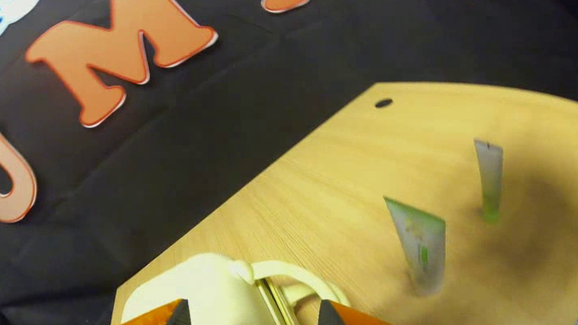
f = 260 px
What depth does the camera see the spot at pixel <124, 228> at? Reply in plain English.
The spot at pixel <124, 228> has a depth from the camera of 603 millimeters.
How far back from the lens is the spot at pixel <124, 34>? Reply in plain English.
The scene depth at the spot at pixel <124, 34> is 444 millimeters.
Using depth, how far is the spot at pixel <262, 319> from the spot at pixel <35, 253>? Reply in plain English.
The segment joining the spot at pixel <262, 319> and the spot at pixel <35, 253> has a length of 754 millimeters.
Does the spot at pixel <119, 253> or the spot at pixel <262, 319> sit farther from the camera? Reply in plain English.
Out of the spot at pixel <119, 253> and the spot at pixel <262, 319>, the one further from the camera is the spot at pixel <119, 253>.
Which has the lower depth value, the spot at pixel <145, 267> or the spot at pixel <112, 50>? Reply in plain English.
Looking at the spot at pixel <145, 267> and the spot at pixel <112, 50>, the camera sits closer to the spot at pixel <112, 50>.
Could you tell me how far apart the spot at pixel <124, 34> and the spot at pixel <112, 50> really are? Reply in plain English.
The direct distance between the spot at pixel <124, 34> and the spot at pixel <112, 50> works out to 52 millimeters.
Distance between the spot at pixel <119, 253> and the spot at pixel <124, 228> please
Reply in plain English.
Between the spot at pixel <119, 253> and the spot at pixel <124, 228>, the distance is 98 millimeters.
